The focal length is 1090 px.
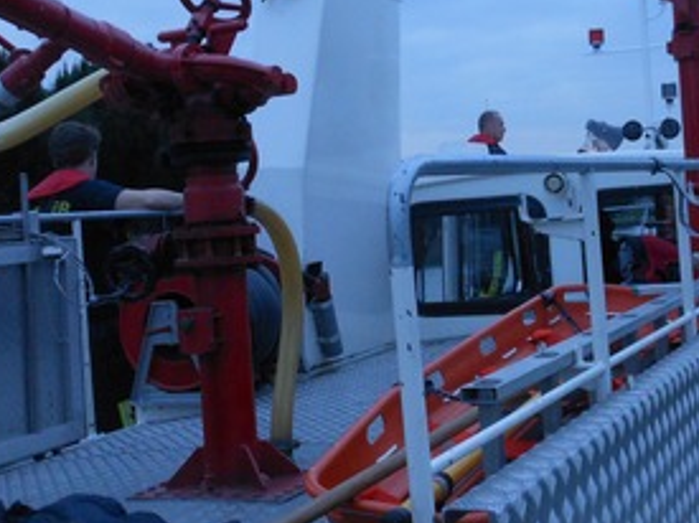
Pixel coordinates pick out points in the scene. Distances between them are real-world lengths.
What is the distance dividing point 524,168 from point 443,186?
5738 mm

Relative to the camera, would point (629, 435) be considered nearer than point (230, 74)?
Yes

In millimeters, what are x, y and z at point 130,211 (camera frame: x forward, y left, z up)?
(4710, 916, 215)

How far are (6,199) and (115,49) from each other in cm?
1666

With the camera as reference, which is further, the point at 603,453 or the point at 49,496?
the point at 49,496

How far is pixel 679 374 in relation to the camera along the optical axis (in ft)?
9.06

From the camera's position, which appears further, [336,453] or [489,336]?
[489,336]

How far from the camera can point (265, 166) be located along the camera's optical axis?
7.61 m

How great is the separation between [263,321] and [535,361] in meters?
2.68

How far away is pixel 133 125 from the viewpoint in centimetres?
2052

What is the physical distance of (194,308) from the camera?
380 cm

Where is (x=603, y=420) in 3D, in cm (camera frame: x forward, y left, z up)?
(231, -54, -33)

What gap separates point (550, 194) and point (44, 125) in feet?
6.54

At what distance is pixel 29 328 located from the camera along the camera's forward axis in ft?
16.8

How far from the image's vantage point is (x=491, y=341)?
4.52m

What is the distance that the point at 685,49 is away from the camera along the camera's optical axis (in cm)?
585

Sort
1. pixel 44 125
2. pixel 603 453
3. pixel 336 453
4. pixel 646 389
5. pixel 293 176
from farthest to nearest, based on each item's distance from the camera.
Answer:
pixel 293 176 → pixel 44 125 → pixel 336 453 → pixel 646 389 → pixel 603 453

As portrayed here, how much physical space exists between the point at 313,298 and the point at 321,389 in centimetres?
86

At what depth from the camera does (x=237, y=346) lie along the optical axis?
387 centimetres

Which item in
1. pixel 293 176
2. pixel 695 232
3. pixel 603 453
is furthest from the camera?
pixel 293 176

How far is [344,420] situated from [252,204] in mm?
1485

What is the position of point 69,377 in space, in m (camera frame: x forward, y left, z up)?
(5.23, 1.28, -0.52)

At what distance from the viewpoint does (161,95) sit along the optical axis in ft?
12.1
